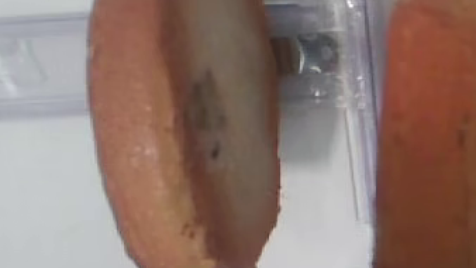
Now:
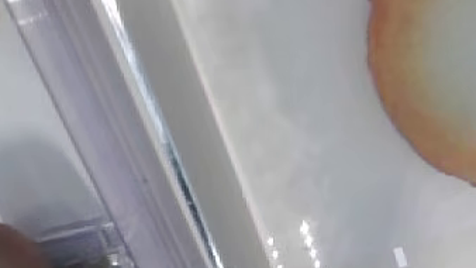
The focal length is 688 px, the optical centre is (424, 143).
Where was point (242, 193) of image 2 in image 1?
out of view
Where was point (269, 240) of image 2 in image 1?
hidden
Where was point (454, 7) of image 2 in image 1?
out of view
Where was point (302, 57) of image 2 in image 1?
out of view
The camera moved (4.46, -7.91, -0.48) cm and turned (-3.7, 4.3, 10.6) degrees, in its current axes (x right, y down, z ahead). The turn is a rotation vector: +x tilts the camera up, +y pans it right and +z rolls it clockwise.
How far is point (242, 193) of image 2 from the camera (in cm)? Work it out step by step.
In image 1: out of view, so can't triangulate
Depth ≈ 22.9 cm
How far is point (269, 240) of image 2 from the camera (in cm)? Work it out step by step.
In image 1: hidden, so can't triangulate
Depth ≈ 24.0 cm
